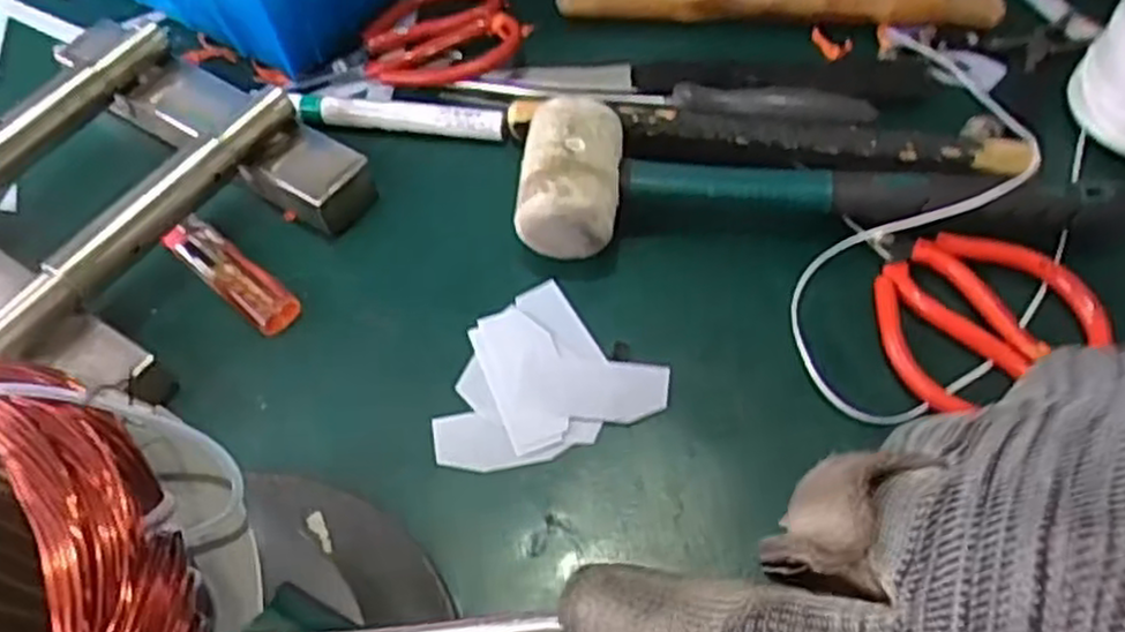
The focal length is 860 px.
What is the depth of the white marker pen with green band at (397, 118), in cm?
46.6
